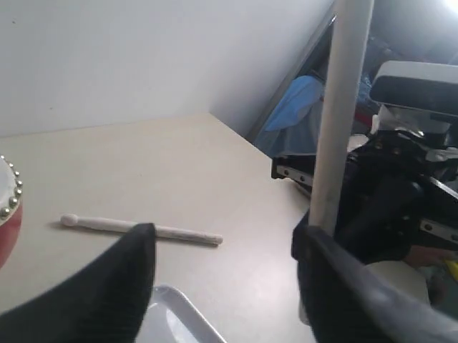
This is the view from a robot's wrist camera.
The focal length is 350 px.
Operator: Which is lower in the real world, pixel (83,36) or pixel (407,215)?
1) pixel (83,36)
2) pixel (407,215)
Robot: 1)
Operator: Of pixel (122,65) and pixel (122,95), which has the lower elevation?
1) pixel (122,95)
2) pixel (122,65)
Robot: 1)
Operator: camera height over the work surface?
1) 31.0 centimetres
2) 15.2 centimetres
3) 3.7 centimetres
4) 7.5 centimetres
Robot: 1)
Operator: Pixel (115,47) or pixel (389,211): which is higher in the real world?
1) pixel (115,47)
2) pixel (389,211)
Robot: 2)
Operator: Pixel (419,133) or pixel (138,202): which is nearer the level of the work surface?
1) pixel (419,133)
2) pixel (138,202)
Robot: 2)
